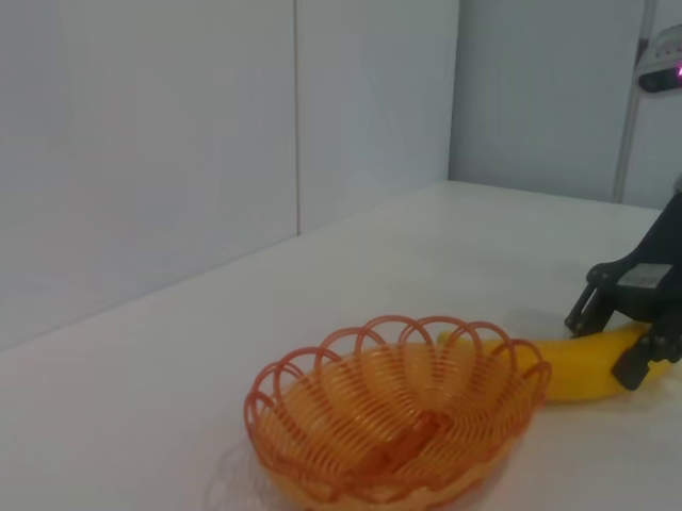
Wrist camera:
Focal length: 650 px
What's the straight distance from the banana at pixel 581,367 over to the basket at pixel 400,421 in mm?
120
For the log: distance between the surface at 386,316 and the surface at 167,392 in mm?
181
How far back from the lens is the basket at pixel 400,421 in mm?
380
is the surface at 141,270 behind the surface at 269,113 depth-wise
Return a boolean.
False
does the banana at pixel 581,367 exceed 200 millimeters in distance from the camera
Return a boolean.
True
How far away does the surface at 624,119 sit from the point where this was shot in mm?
895
